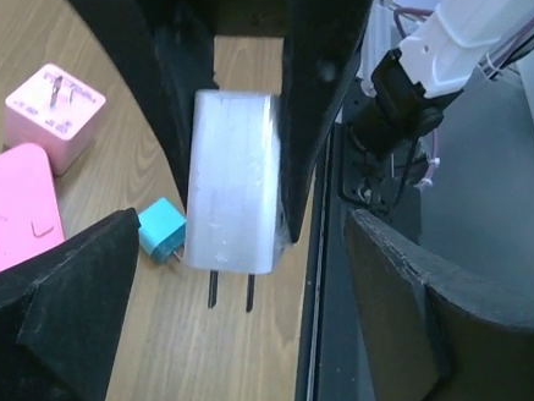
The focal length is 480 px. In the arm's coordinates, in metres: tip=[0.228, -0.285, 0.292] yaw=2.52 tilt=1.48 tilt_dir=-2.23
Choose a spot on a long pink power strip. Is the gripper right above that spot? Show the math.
Long pink power strip: pixel (5, 194)
Where the gripper would land: (241, 216)
Gap right in the picture ≈ -0.106 m
Gap up in the picture ≈ 0.110 m
Picture right, in the arm's axes = (cos(yaw), sin(yaw)) = (cos(2.52), sin(2.52)) = (-0.813, 0.582)
Picture up, in the arm's axes = (-sin(yaw), cos(yaw)) = (-0.582, -0.813)
Move = gap right * picture right + gap up * picture up = -0.106 * (-0.813, 0.582) + 0.110 * (-0.582, -0.813) = (0.022, -0.151) m
Target = tip + move = (0.228, -0.285) + (0.022, -0.151) = (0.250, -0.436) m
Distance to move = sqrt(0.022^2 + (-0.151)^2) = 0.153 m
Lined up (within 0.02 m)? 0.153 >= 0.02, so no
